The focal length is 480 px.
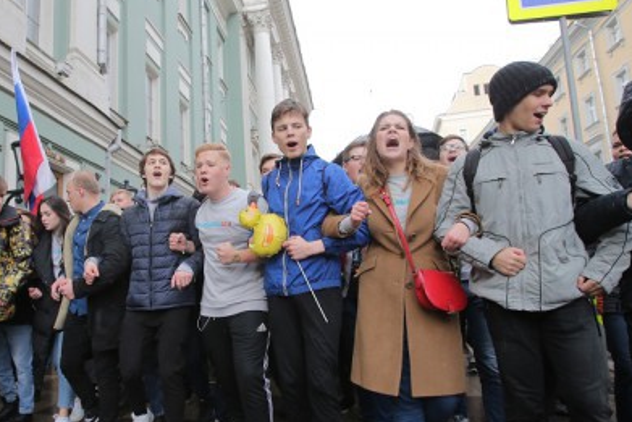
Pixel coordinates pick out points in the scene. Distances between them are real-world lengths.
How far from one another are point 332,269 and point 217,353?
0.87 m

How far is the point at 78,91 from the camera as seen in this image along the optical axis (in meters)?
8.84

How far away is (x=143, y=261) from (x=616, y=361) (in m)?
2.88

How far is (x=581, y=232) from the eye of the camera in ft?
6.86

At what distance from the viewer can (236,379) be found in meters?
2.66

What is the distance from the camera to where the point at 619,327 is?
122 inches

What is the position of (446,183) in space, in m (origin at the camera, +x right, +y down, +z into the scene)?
(0.58, -0.12, 2.33)

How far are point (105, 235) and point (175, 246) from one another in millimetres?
554

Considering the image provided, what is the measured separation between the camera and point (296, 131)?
261 cm

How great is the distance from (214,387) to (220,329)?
1113 millimetres

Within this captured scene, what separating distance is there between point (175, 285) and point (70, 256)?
123 centimetres

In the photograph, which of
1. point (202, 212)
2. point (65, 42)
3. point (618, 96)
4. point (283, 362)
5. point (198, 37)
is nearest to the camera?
point (283, 362)

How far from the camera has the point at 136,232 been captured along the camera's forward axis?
3.05 metres

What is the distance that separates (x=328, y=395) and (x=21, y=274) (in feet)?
8.45

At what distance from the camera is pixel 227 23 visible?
24.1 metres

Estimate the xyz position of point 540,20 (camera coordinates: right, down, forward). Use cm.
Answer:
(170, -147, 408)

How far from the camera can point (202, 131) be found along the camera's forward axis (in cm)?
1765

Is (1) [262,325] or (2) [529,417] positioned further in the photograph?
(1) [262,325]

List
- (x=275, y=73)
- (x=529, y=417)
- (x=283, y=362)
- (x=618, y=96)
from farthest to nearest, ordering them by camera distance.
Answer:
(x=275, y=73)
(x=618, y=96)
(x=283, y=362)
(x=529, y=417)

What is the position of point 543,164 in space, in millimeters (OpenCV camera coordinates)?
(915, -188, 2140)

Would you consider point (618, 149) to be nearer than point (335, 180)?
No

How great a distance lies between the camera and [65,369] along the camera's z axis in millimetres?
3277

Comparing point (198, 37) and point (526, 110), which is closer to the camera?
point (526, 110)
